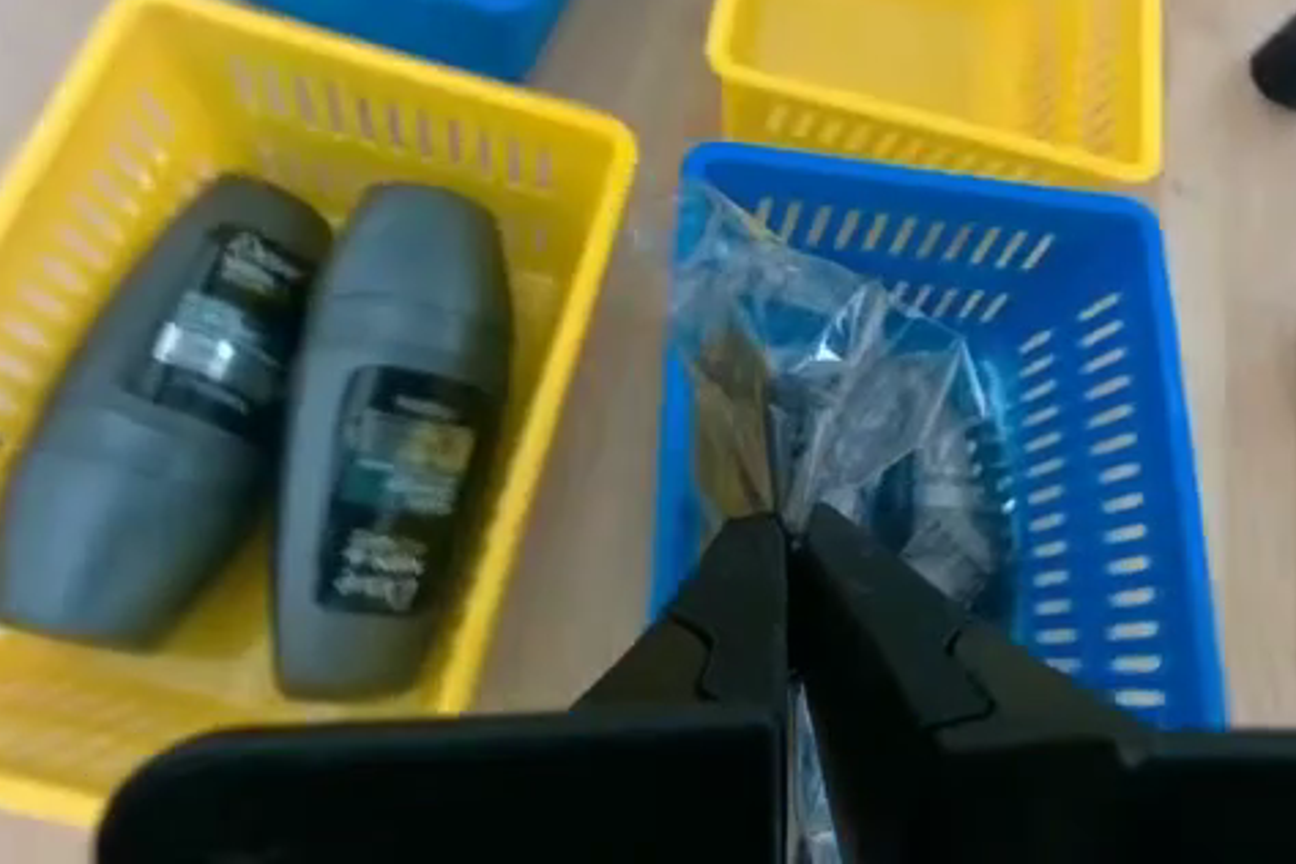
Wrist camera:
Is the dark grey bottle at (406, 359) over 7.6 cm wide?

no

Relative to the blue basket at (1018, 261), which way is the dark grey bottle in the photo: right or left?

left

